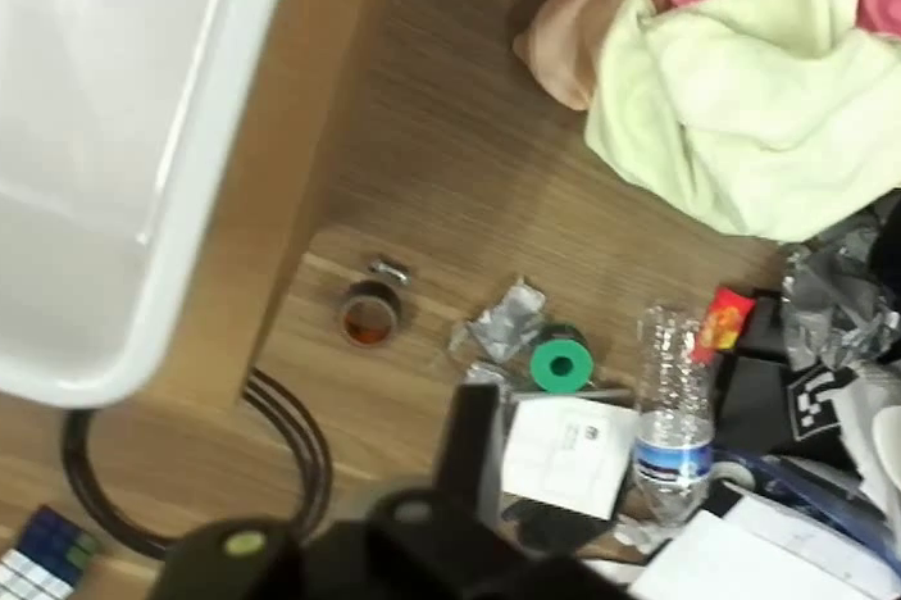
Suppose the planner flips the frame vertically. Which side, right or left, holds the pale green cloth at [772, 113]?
right

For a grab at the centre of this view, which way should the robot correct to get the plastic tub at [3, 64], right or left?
left

